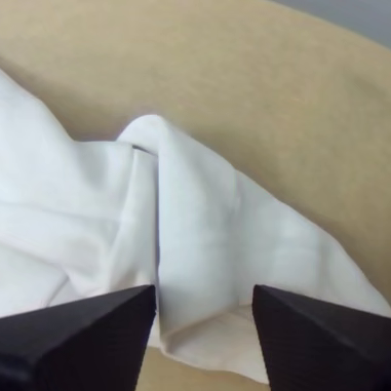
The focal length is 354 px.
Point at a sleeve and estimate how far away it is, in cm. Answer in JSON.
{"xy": [207, 224], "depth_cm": 12.7}
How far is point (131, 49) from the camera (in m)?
0.186
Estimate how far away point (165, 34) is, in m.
0.189
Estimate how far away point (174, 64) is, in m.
0.184
